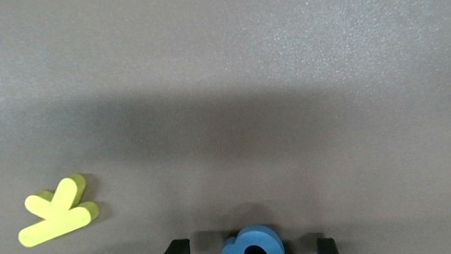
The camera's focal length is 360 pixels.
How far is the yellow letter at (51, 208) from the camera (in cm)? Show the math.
Physical span ≈ 2.2 cm
Edges: (43, 190), (63, 235)
Span in pixels = sqrt((63 - 43)^2 + (235 - 190)^2) = 49 px
Depth = focal length * physical span / span in pixels = 360 * 2.2 / 49 = 16.2 cm
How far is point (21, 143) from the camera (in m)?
0.152
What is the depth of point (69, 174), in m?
0.154
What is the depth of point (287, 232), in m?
0.157
